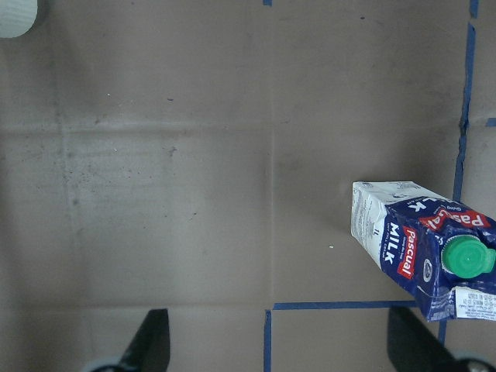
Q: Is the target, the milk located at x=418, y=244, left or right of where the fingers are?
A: Right
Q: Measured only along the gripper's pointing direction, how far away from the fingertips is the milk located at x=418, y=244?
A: About 5.3 inches
